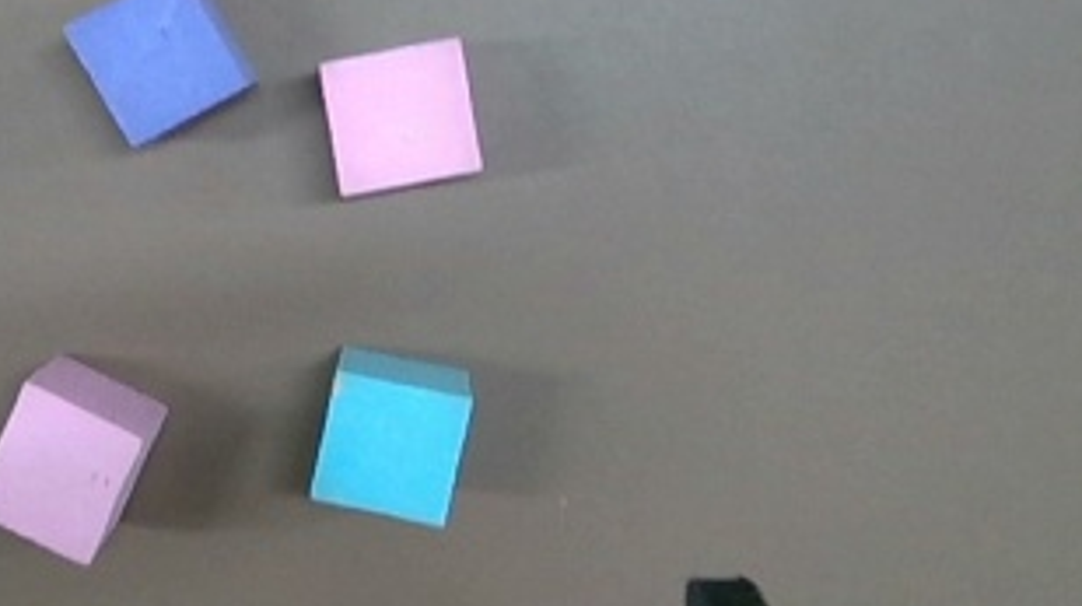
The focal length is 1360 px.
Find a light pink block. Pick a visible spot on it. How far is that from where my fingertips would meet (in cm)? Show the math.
Where the fingertips would meet: at (290, 600), depth ≈ 16.4 cm
Light pink block: at (57, 485), depth ≈ 59.3 cm
Forward = object depth - fingertip depth = 59.3 - 16.4 = 42.9 cm
Right of the fingertips ≈ -13.0 cm
Down from the fingertips ≈ 10.6 cm
Distance = √(forward² + right² + down²) = √(42.9² + (-13.0)² + 10.6²) = 46.1 cm
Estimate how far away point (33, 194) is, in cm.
65.6
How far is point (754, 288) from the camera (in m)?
0.644
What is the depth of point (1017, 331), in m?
0.640
